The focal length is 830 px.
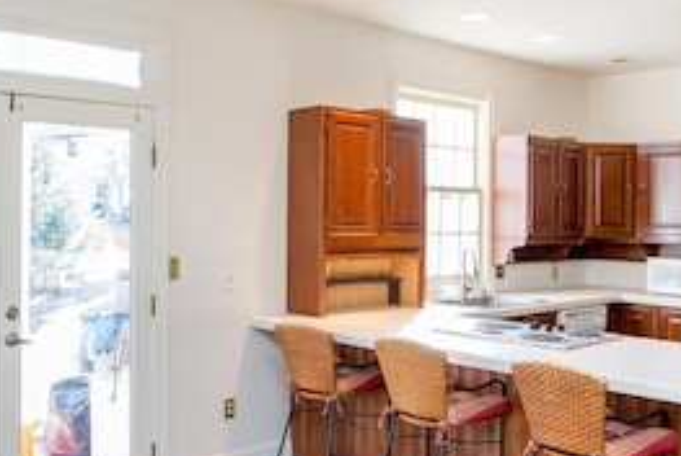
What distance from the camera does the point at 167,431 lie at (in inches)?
171

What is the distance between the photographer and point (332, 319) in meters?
4.76

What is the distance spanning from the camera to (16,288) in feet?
12.4

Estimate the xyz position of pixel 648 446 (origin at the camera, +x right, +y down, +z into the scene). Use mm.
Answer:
(1144, 817, 3171)

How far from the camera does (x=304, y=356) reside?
417cm

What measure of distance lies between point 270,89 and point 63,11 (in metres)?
1.32

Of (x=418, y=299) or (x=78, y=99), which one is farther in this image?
(x=418, y=299)

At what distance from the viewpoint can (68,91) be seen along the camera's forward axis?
12.9ft

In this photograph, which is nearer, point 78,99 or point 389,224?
point 78,99

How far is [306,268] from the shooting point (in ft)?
15.7

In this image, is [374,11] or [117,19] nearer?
[117,19]

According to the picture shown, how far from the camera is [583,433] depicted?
3107 millimetres

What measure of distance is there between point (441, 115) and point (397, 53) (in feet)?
2.59

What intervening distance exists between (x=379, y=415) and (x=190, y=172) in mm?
1654

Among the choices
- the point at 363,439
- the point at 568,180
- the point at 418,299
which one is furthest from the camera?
the point at 568,180

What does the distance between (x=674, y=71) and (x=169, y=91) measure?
449cm

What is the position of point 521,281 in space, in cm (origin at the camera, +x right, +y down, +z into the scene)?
(145, 43, 681)

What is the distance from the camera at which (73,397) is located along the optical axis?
4019mm

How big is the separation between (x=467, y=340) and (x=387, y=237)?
1.21 metres

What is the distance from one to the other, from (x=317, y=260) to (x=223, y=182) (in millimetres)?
692

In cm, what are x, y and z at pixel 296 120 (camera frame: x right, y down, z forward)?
(-27, -63, 485)

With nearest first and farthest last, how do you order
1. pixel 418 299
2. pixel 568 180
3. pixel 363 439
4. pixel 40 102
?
pixel 40 102
pixel 363 439
pixel 418 299
pixel 568 180

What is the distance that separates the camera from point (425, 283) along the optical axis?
18.2ft
